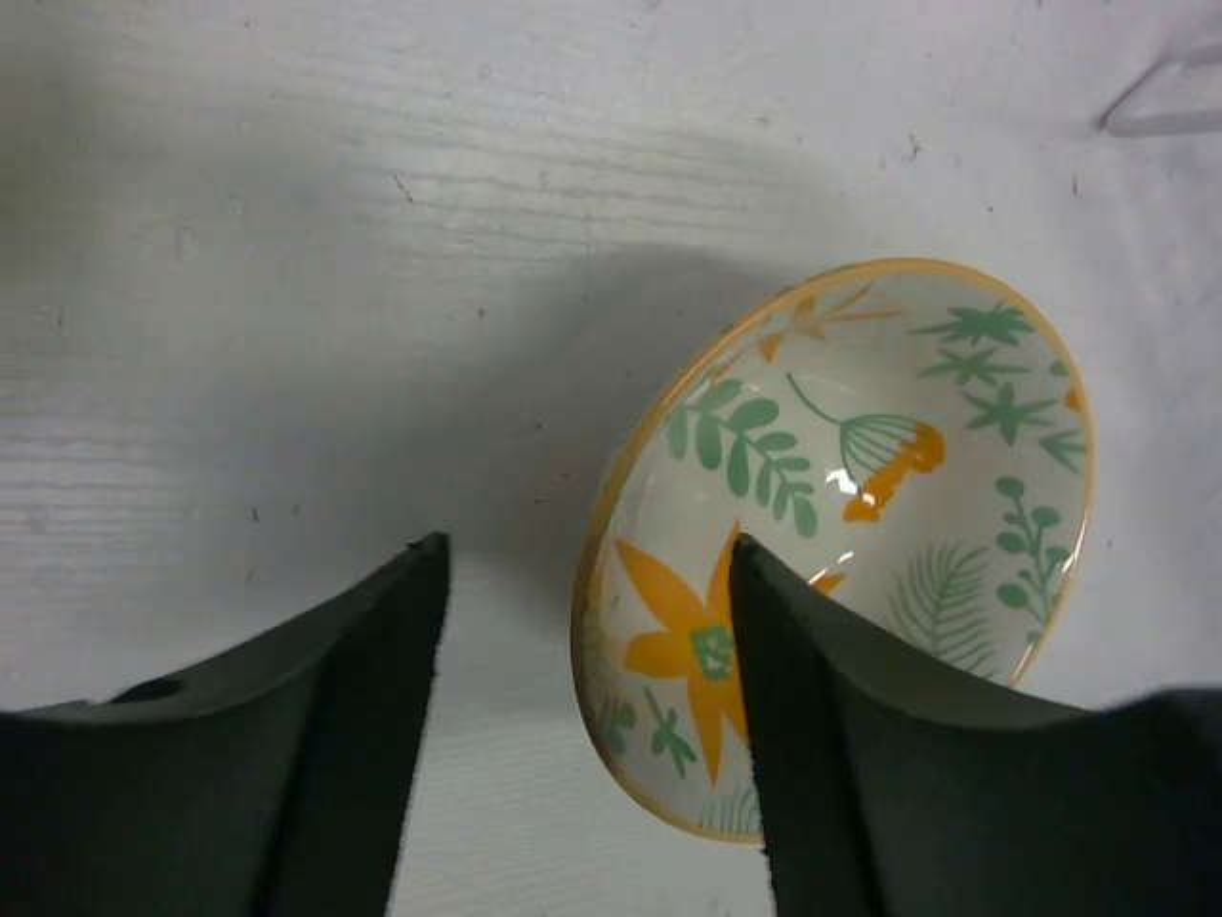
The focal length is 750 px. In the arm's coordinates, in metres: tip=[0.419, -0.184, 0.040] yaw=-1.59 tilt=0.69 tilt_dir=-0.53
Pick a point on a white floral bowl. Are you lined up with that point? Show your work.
White floral bowl: pixel (860, 537)
Going straight down, the gripper lands at: (544, 545)
Gap right in the picture ≈ 0.080 m
Gap up in the picture ≈ -0.004 m
Picture right, in the arm's axes = (cos(yaw), sin(yaw)) = (cos(-1.59), sin(-1.59)) = (-0.019, -1.000)
Picture up, in the arm's axes = (-sin(yaw), cos(yaw)) = (1.000, -0.019)
Move = gap right × picture right + gap up × picture up = 0.080 × (-0.019, -1.000) + (-0.004) × (1.000, -0.019) = (-0.006, -0.080) m
Goal = tip + move = (0.419, -0.184) + (-0.006, -0.080) = (0.413, -0.264) m
Length of the move = √((-0.006)² + (-0.080)²) = 0.080 m
Lined up (within 0.02 m)? 0.080 ≥ 0.02, so no
